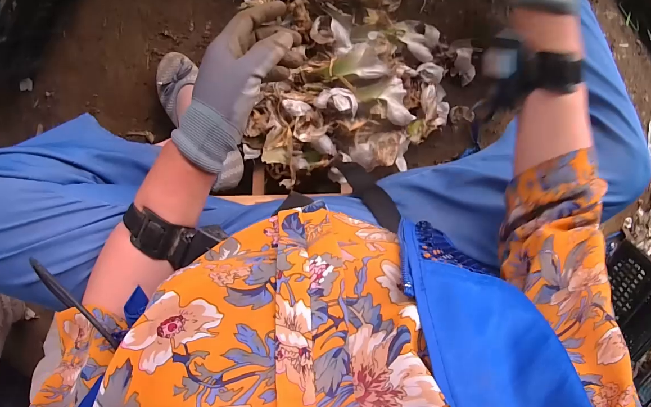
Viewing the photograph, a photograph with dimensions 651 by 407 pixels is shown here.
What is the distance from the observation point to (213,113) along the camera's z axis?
0.868 feet

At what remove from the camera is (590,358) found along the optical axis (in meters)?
0.154

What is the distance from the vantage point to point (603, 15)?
1.724 ft

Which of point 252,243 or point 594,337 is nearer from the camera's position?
point 594,337

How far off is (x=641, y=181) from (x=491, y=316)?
34.8cm

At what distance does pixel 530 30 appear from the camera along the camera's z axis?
24.0cm

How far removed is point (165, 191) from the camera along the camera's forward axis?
10.67 inches

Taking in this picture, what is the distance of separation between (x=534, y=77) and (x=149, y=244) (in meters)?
0.368

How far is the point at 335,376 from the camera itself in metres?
0.167

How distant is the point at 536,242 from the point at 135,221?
342mm

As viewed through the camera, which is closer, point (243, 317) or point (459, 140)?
point (243, 317)

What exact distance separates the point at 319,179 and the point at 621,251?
1015 mm

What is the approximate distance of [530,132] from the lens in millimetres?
267

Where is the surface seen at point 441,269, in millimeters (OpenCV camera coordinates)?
(70, 42, 202)

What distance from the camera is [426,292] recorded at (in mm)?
189

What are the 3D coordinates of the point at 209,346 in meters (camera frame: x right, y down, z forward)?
(-0.064, 0.077, 0.168)

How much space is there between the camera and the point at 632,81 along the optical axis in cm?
61.2

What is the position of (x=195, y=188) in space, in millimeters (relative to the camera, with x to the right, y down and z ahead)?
(-113, -11, 285)

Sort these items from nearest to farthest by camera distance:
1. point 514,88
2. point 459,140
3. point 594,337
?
point 594,337 < point 514,88 < point 459,140

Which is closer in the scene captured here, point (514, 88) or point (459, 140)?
point (514, 88)

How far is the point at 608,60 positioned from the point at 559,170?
27.1 cm

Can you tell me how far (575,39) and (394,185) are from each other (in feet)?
0.875

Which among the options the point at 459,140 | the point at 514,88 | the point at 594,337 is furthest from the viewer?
the point at 459,140
